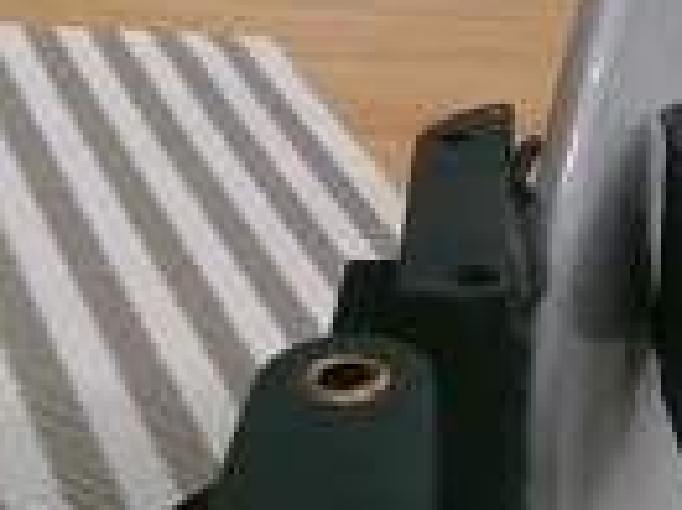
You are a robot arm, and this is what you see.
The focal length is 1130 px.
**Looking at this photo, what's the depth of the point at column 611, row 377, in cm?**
Roughly 9.6 centimetres

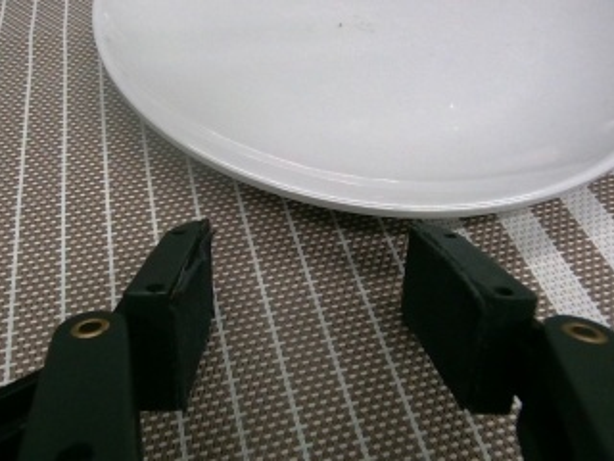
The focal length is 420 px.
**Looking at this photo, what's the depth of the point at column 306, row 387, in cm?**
Roughly 9.8 centimetres

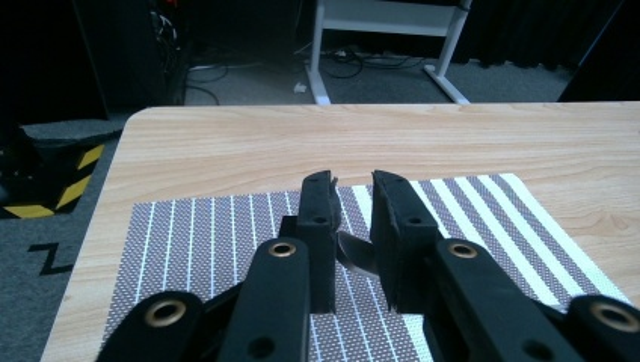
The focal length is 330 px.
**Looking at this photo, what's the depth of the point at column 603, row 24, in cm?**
Roughly 208.3 centimetres

